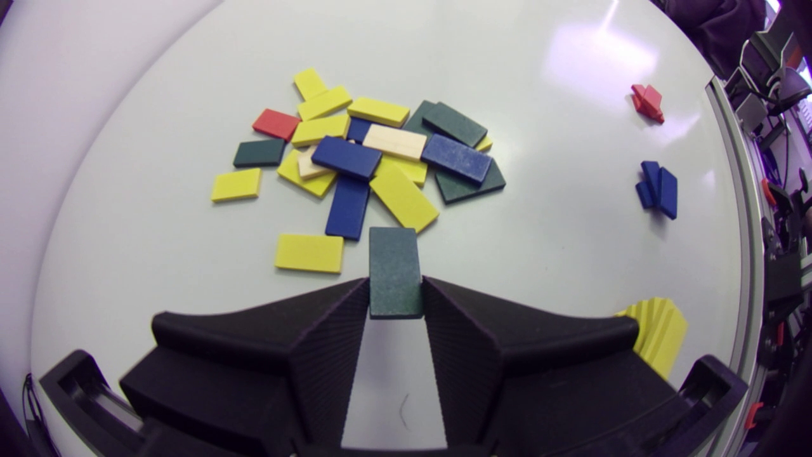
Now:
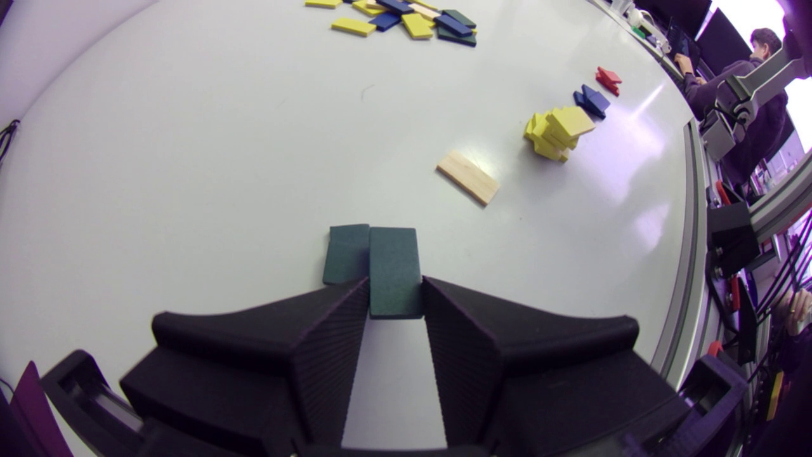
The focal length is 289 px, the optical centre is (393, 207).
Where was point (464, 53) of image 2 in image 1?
[497, 223]
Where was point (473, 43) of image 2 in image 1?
[501, 185]
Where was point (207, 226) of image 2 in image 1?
out of view
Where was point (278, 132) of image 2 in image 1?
out of view
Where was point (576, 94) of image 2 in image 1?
[641, 189]
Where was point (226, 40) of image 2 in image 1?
hidden
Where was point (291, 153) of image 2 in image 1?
out of view
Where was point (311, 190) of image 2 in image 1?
out of view
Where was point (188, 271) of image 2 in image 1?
out of view
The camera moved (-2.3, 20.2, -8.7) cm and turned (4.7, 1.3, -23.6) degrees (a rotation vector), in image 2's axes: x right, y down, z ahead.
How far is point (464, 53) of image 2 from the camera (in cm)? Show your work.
Same point in image 1: (497, 223)
Lens distortion: too large to triangulate
Depth: about 25.5 cm
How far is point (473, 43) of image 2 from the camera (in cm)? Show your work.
Same point in image 1: (501, 185)
Lens distortion: too large to triangulate
Depth: about 26.3 cm
